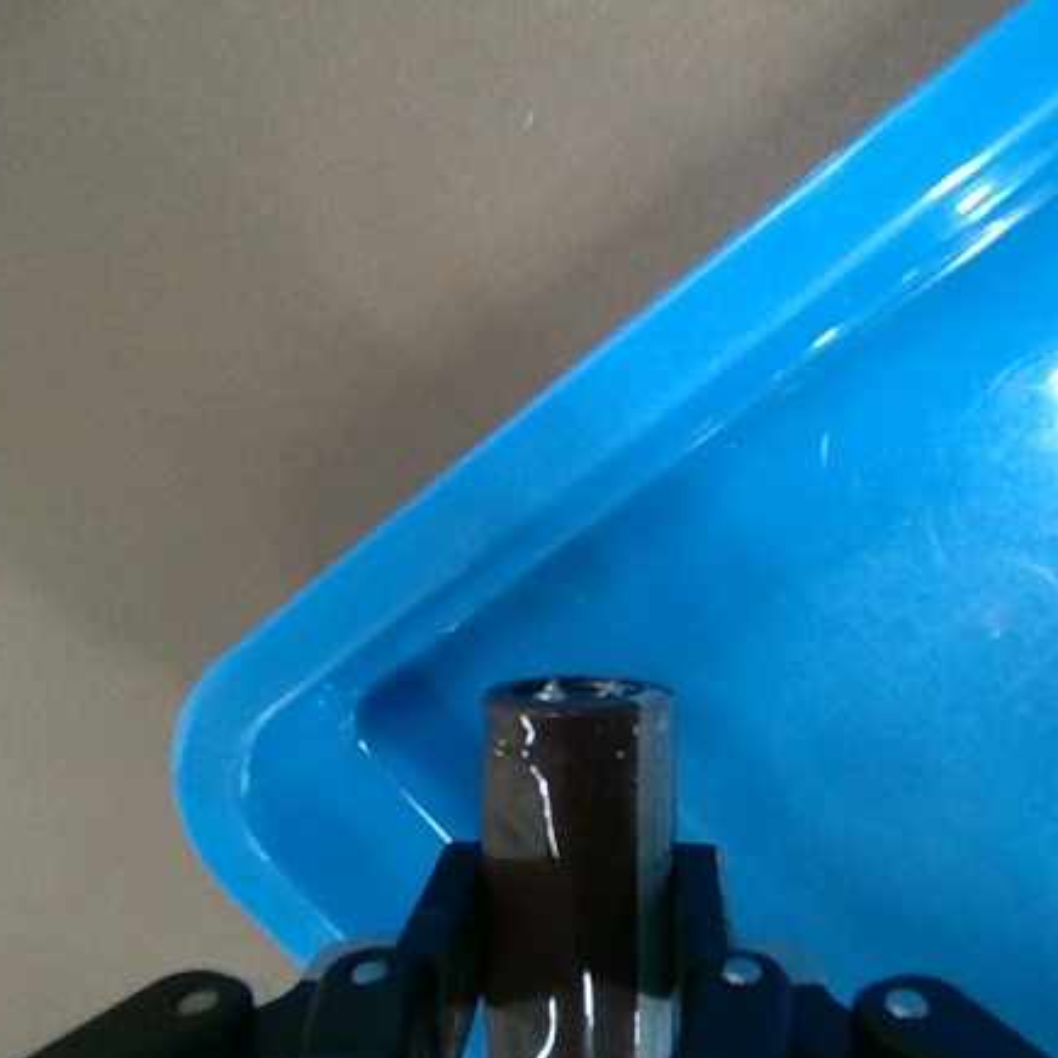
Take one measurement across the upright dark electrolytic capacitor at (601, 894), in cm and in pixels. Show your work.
Actual size ≈ 2.7 cm
Endpoints: (487, 895), (670, 894)
Apparent size = √((670 − 487)² + (895 − 894)²) = 183 px
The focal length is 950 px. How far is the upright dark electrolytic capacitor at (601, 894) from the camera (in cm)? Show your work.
Depth = focal length × actual size / apparent size = 950 × 2.7 / 183 = 14.0 cm
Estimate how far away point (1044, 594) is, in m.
0.168
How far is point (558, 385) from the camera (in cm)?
13.5
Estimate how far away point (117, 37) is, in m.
0.156
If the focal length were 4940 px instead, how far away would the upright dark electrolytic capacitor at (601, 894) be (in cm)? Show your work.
Depth = focal length × actual size / apparent size = 4940 × 2.7 / 183 = 72.9 cm
